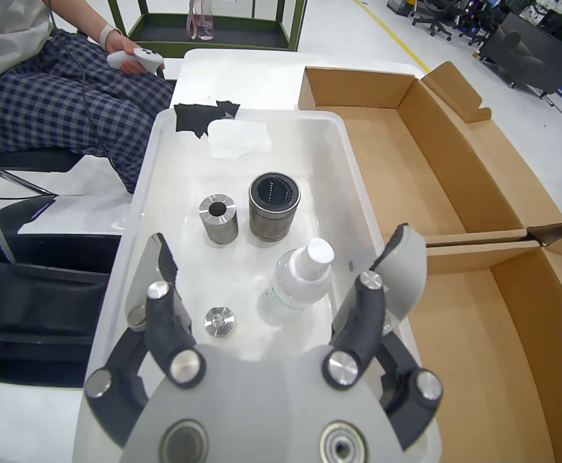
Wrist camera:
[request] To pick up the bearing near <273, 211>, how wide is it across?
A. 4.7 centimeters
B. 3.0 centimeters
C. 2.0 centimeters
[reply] A
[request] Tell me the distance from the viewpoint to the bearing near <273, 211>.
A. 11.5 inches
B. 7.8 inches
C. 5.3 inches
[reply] B
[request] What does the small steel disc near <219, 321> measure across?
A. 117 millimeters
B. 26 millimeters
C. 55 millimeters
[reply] B
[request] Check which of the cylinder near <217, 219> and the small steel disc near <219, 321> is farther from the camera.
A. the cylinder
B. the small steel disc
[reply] A
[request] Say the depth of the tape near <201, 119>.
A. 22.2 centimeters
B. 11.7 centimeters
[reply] A
